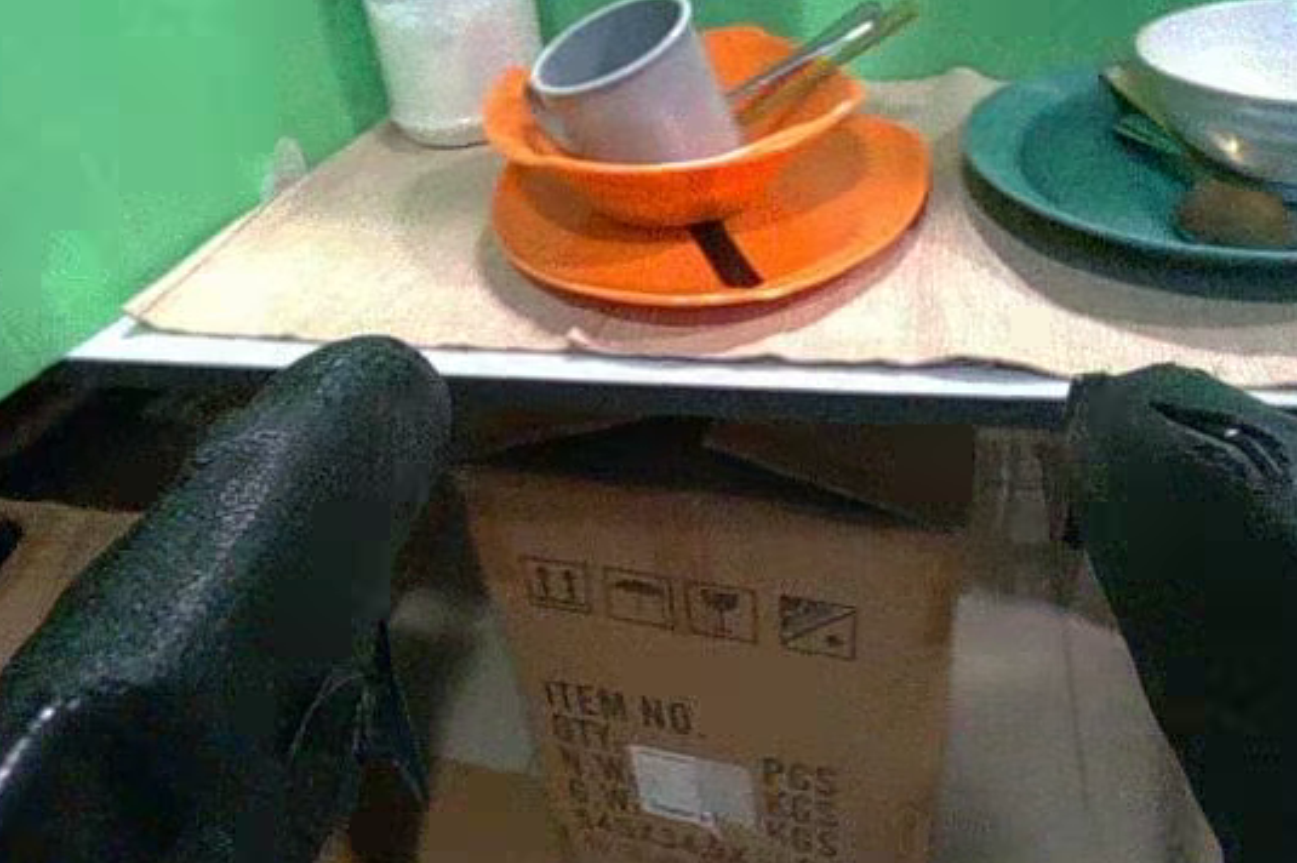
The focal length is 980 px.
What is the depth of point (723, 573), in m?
0.627
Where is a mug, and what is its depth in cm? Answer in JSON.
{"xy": [626, 90], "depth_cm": 42.4}
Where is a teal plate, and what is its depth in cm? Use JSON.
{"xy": [1041, 144], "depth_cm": 49.6}
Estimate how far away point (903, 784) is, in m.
0.691
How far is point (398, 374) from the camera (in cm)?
8.8
